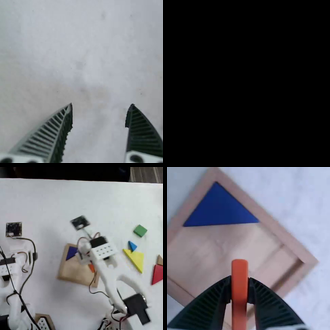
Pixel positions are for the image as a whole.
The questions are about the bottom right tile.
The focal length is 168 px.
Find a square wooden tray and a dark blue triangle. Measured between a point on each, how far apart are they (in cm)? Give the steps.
Square wooden tray: at (167, 238), depth ≈ 15.5 cm
Dark blue triangle: at (220, 207), depth ≈ 14.8 cm
Gap across the image ≈ 5.6 cm
Depth gap = 15.5 − 14.8 = 0.7 cm
Distance = √(gap across the image² + depth gap²) = √(5.6² + 0.7²) = 5.6 cm
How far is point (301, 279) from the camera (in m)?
0.164
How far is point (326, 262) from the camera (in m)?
0.163
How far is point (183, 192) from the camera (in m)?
0.147
